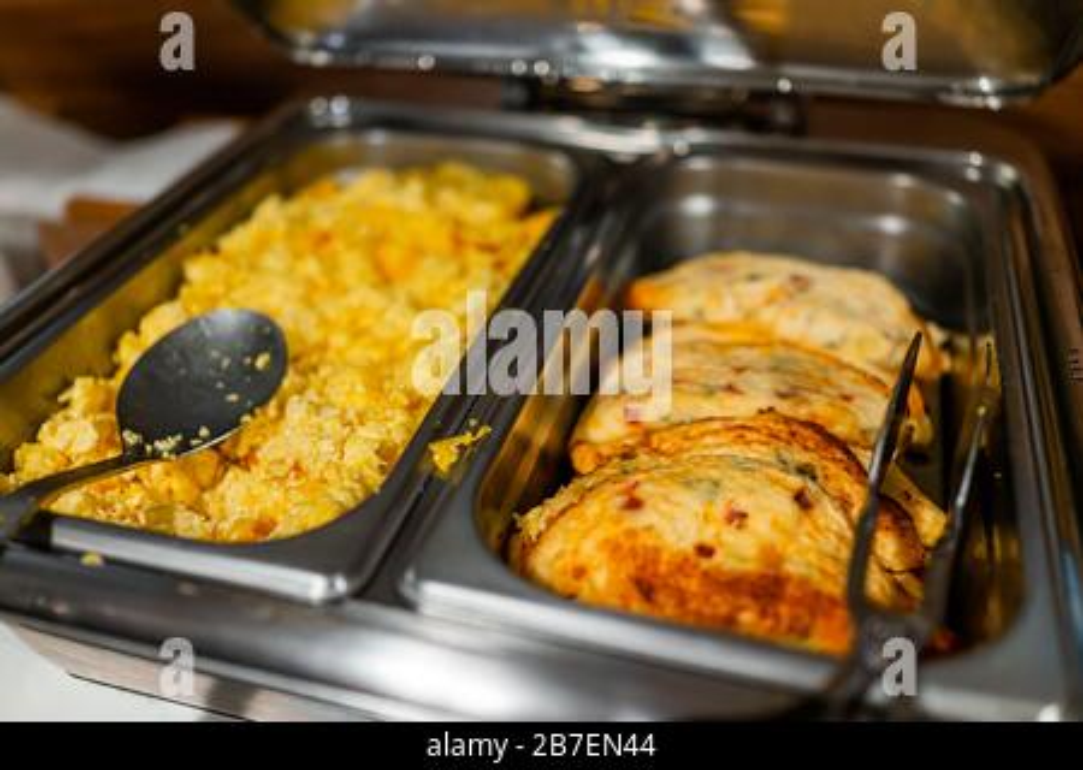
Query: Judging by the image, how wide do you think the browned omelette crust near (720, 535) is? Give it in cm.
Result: 9.4
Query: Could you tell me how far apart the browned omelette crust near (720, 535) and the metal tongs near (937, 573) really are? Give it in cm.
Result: 10.3
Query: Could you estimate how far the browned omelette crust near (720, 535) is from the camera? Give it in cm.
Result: 68.5
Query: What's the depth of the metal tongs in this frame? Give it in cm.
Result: 62.1
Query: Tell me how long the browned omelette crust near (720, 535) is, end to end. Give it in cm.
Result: 18.3
